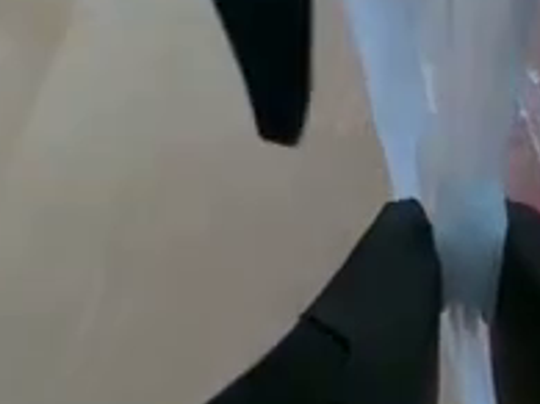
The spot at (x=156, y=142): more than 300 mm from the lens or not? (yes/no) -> No.
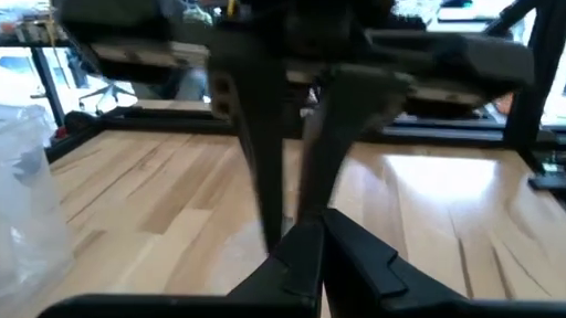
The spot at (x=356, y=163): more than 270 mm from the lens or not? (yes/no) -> Yes.
